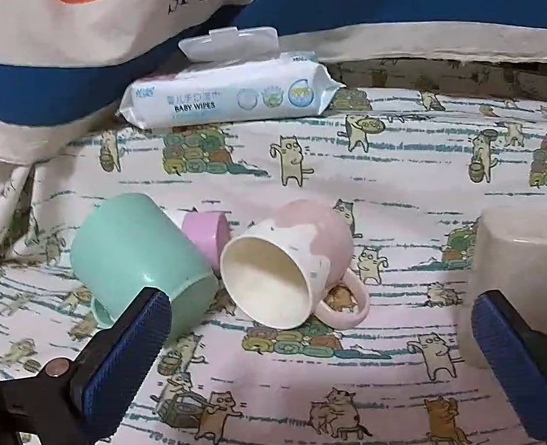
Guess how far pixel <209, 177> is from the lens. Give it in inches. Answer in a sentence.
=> The distance from the camera to pixel <209, 177> is 14.2 inches.
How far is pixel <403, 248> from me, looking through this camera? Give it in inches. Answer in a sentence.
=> The camera sees pixel <403, 248> at a depth of 14.0 inches.
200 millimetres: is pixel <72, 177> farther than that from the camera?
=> Yes
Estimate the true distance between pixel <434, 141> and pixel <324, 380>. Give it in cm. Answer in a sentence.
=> The segment joining pixel <434, 141> and pixel <324, 380> has a length of 24.0 centimetres.
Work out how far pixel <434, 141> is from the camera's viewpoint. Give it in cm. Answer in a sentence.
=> The estimated depth of pixel <434, 141> from the camera is 31.6 centimetres.
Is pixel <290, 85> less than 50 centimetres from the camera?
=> Yes
